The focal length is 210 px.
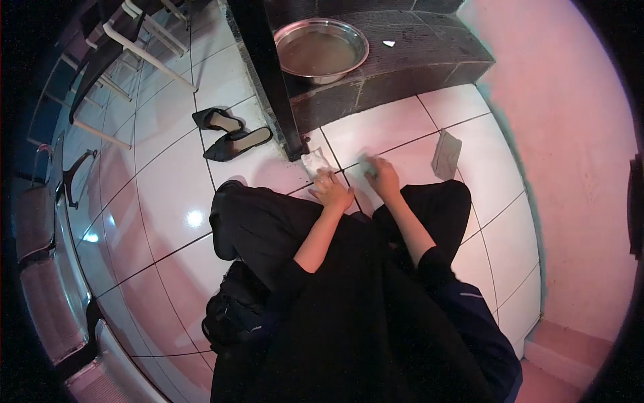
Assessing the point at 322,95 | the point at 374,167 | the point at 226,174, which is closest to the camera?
the point at 322,95

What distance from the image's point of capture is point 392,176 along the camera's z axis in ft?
1.683

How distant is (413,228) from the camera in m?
0.431

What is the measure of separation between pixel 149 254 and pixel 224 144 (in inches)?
21.35

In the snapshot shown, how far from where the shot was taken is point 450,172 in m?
0.624

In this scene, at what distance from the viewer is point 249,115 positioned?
63.3 centimetres

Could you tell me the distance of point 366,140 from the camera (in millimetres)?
628

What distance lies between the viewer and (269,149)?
0.619 m

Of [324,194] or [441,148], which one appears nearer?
[324,194]

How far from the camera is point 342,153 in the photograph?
62.3cm

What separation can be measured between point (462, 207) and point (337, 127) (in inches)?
17.83

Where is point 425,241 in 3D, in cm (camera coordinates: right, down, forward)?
(21.1, 7.4, 40.5)

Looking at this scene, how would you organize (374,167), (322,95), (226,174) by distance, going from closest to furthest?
(322,95) < (374,167) < (226,174)

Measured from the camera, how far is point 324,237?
45.3 centimetres

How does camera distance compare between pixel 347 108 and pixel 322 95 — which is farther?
pixel 347 108

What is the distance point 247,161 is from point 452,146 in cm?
70.3

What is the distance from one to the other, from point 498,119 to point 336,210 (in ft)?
2.876

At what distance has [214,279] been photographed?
21.70 inches

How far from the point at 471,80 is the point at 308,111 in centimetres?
78.4

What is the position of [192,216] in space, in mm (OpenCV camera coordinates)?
(-445, 32, 578)

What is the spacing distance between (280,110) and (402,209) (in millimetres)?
345

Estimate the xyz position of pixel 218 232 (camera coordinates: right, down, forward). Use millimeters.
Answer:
(-319, 74, 543)

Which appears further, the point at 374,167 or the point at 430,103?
the point at 430,103
